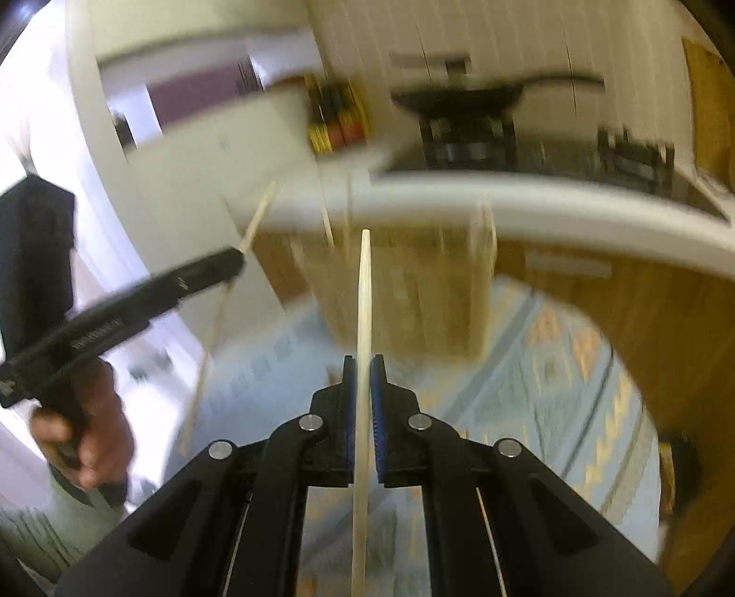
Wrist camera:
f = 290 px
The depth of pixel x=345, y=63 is 0.770 m.
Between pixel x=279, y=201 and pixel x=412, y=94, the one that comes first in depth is pixel x=412, y=94.
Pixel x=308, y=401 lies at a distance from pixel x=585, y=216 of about 0.423 m.
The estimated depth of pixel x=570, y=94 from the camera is 0.527 m.
